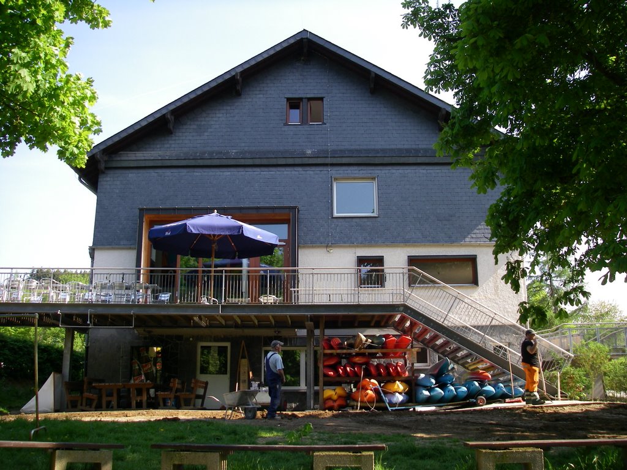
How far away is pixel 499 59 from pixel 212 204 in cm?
1298

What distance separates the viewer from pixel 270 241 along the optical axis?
17.3 meters

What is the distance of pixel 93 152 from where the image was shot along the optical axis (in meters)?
20.6

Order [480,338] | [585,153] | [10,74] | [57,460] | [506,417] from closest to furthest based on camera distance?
1. [57,460]
2. [585,153]
3. [10,74]
4. [506,417]
5. [480,338]

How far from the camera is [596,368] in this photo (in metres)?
19.4

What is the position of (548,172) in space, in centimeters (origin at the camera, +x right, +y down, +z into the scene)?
(360, -95, 1027)

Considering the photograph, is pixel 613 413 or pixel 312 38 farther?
pixel 312 38

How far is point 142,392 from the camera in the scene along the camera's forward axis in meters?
18.1

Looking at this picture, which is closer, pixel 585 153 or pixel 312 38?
pixel 585 153

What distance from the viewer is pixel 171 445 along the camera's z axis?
6.94 m

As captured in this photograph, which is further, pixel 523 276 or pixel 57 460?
pixel 523 276

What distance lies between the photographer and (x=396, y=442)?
394 inches

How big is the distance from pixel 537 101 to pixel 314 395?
11167mm

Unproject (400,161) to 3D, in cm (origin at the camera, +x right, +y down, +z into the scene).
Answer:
(272, -230, 2095)

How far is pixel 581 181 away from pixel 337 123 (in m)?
12.4

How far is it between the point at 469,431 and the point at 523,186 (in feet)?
14.3

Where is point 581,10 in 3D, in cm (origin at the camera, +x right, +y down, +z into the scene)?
(363, -304, 909)

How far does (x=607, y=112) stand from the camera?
9586mm

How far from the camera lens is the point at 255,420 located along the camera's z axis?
44.5ft

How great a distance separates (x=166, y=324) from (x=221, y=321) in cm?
168

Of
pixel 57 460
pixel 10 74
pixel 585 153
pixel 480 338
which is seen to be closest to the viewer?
pixel 57 460

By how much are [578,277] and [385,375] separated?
6.85 metres

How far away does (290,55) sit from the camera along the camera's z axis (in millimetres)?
22109
